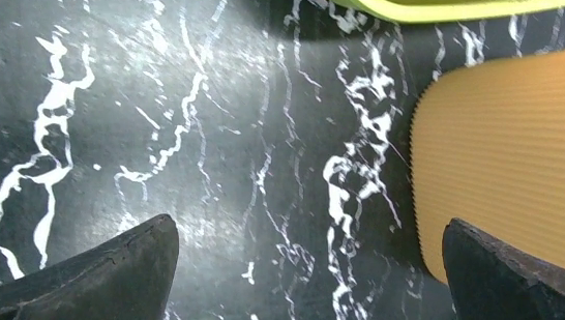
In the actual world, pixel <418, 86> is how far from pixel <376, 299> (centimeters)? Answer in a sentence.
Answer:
A straight line from pixel <418, 86> to pixel <376, 299> would be 18.2 cm long.
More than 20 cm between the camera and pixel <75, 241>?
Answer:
Yes
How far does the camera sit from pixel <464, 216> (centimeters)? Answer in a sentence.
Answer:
The distance between the lens and pixel <464, 216> is 29.7 cm.
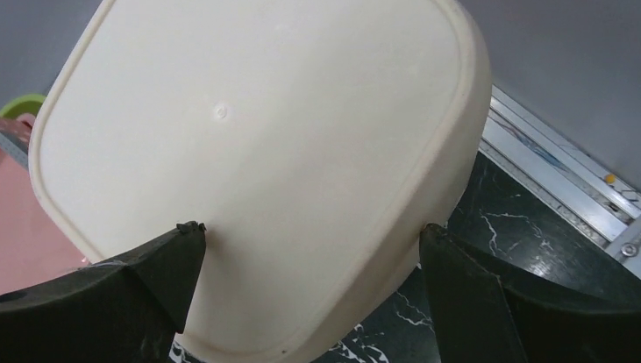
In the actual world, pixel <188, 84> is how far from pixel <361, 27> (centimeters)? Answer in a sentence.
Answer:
A straight line from pixel <188, 84> to pixel <361, 27> would be 8.1 cm long.
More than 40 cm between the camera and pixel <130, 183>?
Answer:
No
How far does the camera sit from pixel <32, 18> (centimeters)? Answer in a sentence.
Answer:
The distance between the lens and pixel <32, 18> is 49.0 cm.
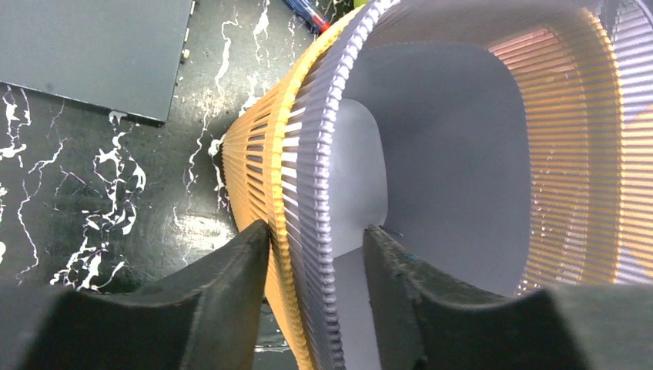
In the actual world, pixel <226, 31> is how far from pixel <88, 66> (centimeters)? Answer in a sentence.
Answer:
A straight line from pixel <226, 31> to pixel <88, 66> would be 15.1 cm long.
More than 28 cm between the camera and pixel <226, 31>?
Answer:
Yes
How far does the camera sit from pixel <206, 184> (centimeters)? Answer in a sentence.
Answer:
The distance between the lens and pixel <206, 184> is 40.4 cm.
